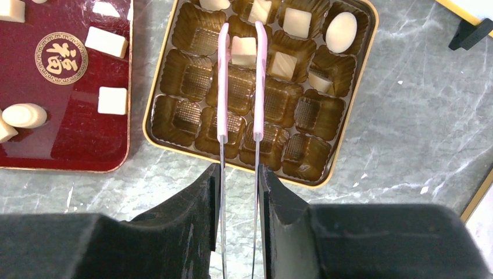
Input: State whether the red tray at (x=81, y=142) appears left or right of the gripper.
Output: Left.
Input: Given the gripper's current pointing direction, how far ahead of the fingertips is the red tray in cm?
Output: 9.4 cm.
